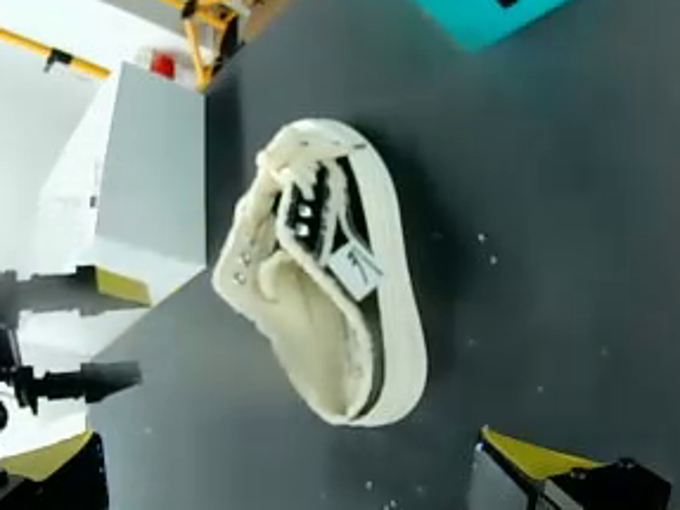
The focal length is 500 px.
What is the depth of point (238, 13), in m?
2.33
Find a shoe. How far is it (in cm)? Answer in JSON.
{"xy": [325, 276], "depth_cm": 29.8}
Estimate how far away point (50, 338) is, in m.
0.73
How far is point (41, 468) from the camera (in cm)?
8.7
